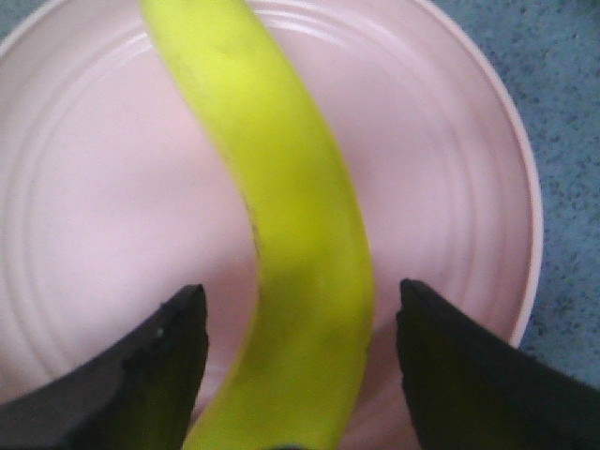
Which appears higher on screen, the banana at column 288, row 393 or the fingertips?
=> the fingertips
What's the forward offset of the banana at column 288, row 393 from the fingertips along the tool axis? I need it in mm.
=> 14 millimeters
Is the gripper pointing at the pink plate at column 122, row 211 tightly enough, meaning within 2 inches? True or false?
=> false
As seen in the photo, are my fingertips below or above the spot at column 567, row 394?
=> above
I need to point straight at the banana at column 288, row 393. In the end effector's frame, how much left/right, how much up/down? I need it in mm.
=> left by 3 millimeters, then down by 30 millimeters
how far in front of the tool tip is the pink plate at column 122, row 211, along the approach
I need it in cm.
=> 6.1 centimeters
